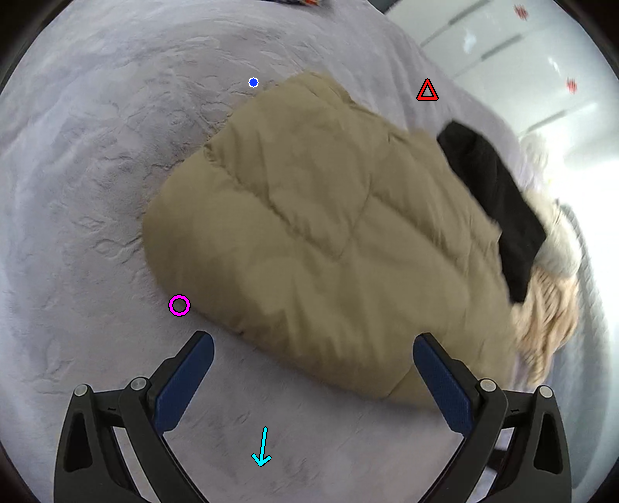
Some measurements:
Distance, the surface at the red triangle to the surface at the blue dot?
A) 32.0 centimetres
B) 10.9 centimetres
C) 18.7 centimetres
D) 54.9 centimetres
D
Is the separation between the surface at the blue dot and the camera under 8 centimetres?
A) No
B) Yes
A
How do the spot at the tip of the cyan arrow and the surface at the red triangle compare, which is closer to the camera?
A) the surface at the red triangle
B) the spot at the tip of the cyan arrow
B
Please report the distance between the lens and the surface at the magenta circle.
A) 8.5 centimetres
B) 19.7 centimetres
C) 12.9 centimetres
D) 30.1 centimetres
C
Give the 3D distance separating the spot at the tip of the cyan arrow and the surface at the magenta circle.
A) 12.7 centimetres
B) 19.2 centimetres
A
